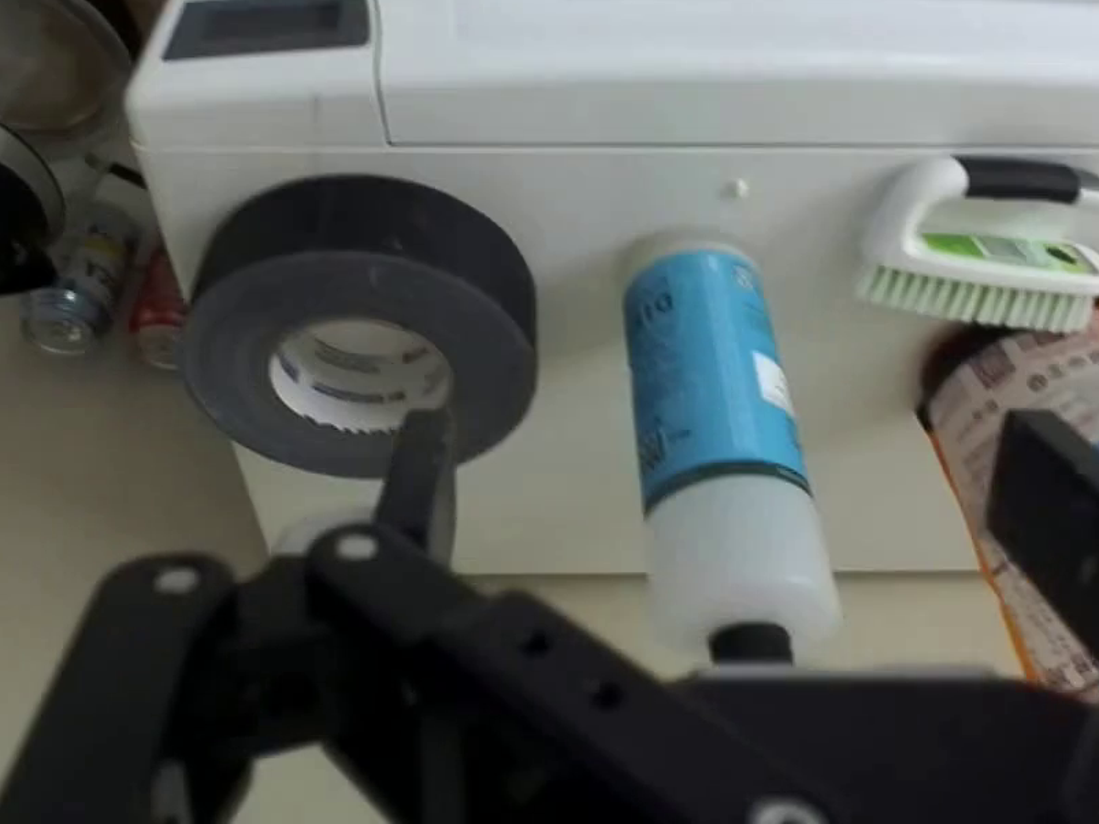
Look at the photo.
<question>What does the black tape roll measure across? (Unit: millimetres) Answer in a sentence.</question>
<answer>The black tape roll has a width of 141 millimeters.</answer>
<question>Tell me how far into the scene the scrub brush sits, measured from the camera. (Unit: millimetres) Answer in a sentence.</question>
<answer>Measured from the camera, the scrub brush is 412 millimeters away.</answer>
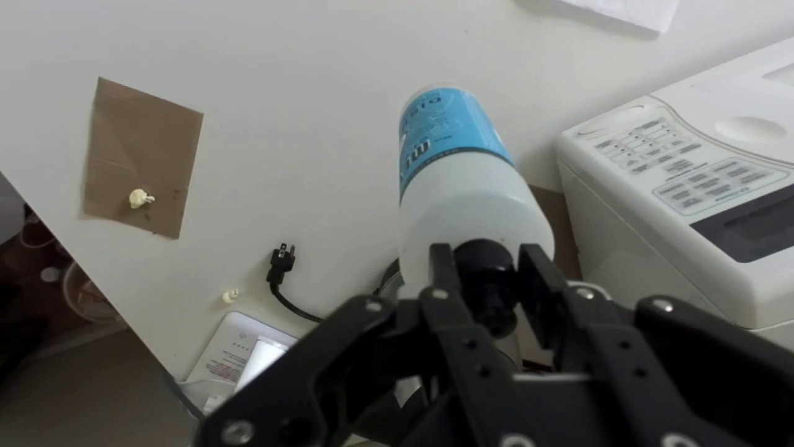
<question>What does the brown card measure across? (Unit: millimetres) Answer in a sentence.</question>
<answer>The brown card has a width of 107 millimeters.</answer>
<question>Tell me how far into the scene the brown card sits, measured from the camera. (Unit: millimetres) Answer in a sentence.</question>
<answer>Measured from the camera, the brown card is 483 millimeters away.</answer>
